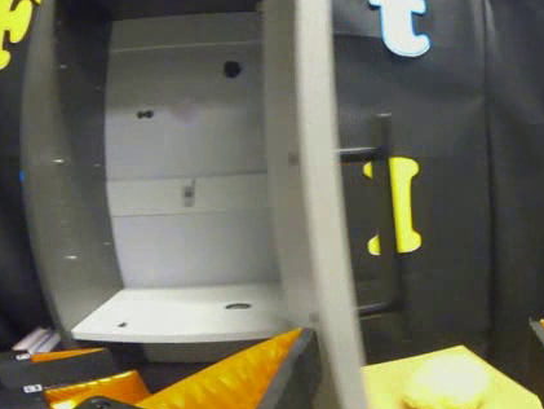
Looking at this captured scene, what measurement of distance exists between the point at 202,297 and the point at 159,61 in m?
0.515

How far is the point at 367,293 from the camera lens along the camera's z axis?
1.076 metres

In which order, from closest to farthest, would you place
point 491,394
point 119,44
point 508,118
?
1. point 491,394
2. point 119,44
3. point 508,118

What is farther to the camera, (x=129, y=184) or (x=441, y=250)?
(x=441, y=250)

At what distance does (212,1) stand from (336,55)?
450 millimetres

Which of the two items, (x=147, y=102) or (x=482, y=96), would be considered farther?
(x=482, y=96)

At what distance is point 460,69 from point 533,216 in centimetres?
53.5

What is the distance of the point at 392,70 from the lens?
104.4 cm

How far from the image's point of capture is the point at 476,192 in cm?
106.9

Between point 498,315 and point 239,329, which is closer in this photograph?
point 239,329

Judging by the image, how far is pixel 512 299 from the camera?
3.335 feet

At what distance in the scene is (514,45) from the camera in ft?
3.068

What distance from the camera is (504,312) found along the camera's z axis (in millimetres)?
1046

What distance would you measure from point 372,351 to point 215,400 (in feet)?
3.563

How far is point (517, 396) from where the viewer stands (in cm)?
61.0

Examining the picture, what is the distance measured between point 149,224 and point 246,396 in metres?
0.736

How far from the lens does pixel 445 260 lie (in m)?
1.081

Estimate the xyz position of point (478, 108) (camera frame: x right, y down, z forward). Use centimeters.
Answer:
(59.1, -31.4, 105.6)

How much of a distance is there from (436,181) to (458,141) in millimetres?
149

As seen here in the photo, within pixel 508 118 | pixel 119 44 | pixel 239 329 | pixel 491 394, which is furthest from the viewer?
pixel 508 118

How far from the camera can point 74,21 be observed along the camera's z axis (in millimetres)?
591

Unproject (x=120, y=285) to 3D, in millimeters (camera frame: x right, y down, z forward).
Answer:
(-321, 191, 808)

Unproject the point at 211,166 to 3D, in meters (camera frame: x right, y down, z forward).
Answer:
(-0.121, -0.080, 0.809)
